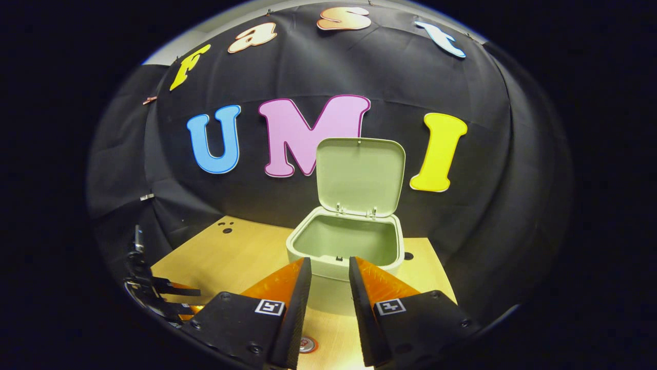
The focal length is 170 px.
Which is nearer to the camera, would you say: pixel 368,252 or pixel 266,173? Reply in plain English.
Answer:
Weighing pixel 368,252 against pixel 266,173 for camera distance, the nearer is pixel 368,252.
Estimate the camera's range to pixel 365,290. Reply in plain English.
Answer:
Seen from the camera, pixel 365,290 lies at a depth of 8.8 centimetres.
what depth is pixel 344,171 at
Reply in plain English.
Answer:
The range from the camera to pixel 344,171 is 36.3 centimetres.
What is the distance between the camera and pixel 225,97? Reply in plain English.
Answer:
In this image, the depth of pixel 225,97 is roughly 42.8 centimetres.
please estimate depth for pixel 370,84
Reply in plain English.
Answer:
Pixel 370,84 lies at roughly 37.2 centimetres from the camera.
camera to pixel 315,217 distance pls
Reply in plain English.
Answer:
The z-distance from the camera to pixel 315,217 is 38.6 centimetres.
